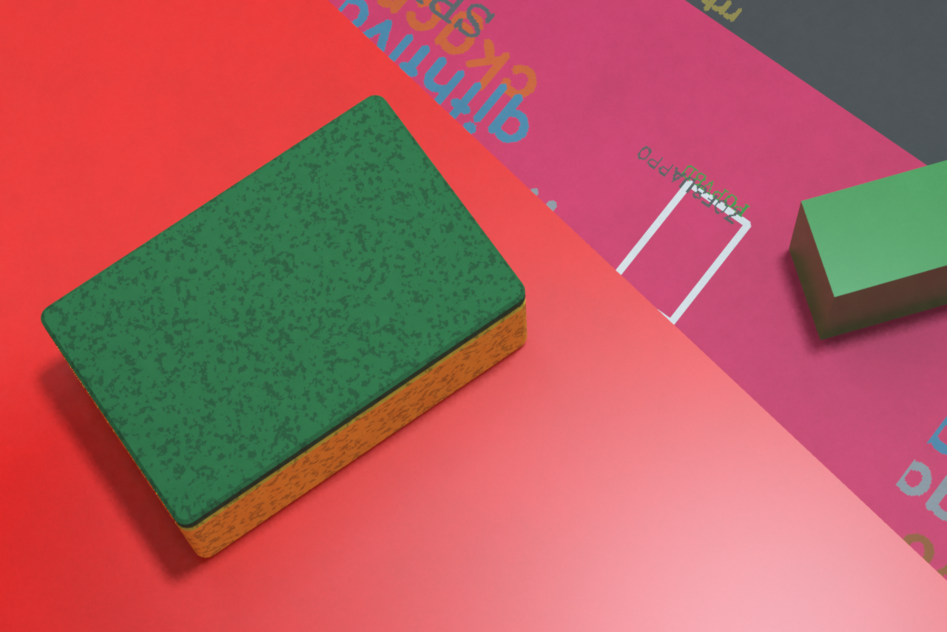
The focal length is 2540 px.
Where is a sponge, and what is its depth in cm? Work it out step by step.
Location: (290, 324)
Edge pixels: (118, 438), (463, 205)
Size in the image = √((463 − 118)² + (438 − 205)²) = 416 px
Physical size ≈ 10.4 cm
Depth = focal length × physical size / size in the image = 2540 × 10.4 / 416 = 63.5 cm
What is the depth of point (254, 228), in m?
0.64
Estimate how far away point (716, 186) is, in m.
0.69
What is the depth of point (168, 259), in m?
0.64
